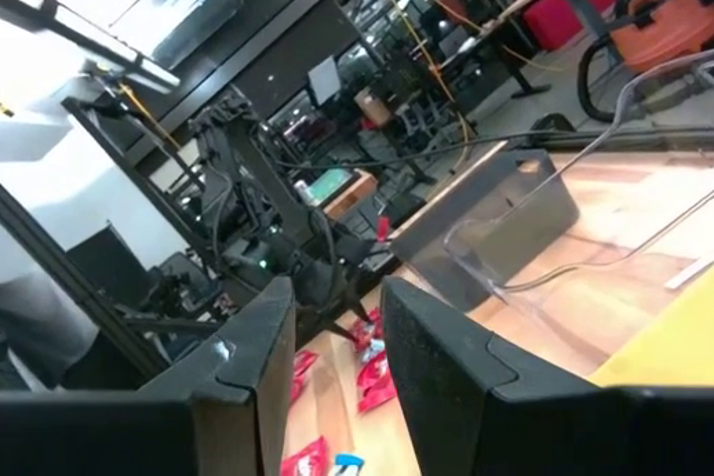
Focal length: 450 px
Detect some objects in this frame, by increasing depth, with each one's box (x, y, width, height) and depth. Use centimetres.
red snack bag: [357, 352, 39, 61]; 48.4 cm
black computer monitor: [66, 225, 86, 84]; 322.2 cm
black computer monitor: [307, 57, 35, 51]; 411.0 cm

